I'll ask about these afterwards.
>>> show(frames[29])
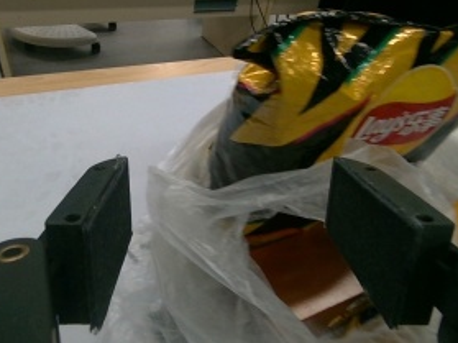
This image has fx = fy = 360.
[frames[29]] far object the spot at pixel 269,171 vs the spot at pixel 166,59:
the spot at pixel 166,59
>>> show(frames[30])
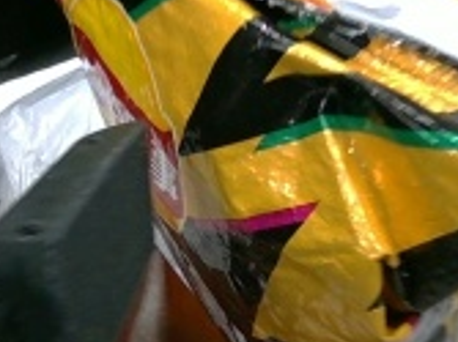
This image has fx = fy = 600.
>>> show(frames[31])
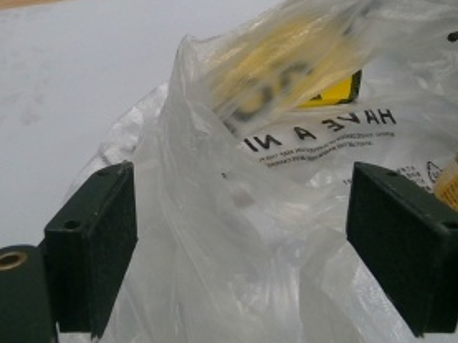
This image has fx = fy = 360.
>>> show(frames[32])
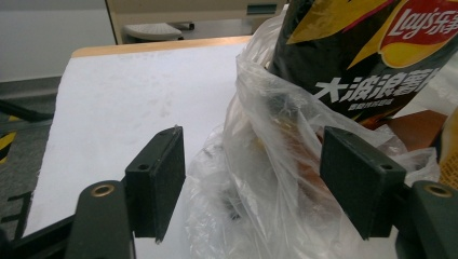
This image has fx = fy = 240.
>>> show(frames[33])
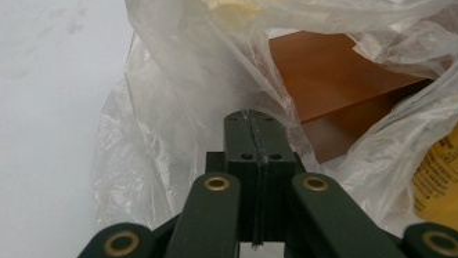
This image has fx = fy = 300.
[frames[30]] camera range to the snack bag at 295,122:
0.075 m
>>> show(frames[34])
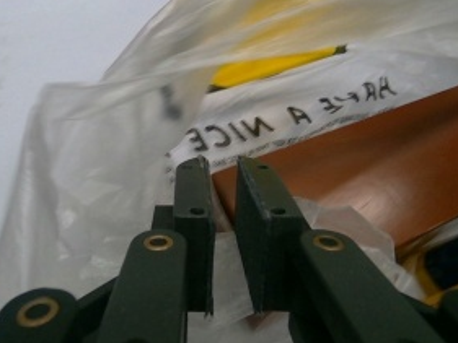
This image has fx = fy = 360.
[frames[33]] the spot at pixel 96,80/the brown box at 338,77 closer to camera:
the brown box at 338,77
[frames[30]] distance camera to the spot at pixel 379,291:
0.072 m
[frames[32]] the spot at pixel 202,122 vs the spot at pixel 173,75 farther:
the spot at pixel 173,75
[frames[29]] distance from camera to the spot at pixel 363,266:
0.089 m
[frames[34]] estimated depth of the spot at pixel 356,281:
0.063 m
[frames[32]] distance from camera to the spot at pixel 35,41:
1.132 m
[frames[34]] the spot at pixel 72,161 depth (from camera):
0.175 m
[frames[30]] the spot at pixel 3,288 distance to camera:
0.071 m
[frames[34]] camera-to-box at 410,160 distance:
0.143 m
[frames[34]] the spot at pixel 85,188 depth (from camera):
0.166 m
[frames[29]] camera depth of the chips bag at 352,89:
0.153 m
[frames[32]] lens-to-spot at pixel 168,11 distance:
1.332 m
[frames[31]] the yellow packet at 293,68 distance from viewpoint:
0.184 m
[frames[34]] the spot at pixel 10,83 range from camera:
0.210 m
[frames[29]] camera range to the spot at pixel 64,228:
0.065 m
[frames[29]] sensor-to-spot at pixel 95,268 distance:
0.071 m
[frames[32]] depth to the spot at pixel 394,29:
0.128 m
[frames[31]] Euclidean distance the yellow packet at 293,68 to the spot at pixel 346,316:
0.122 m
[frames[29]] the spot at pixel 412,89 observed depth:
0.169 m
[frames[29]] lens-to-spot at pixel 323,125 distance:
0.159 m
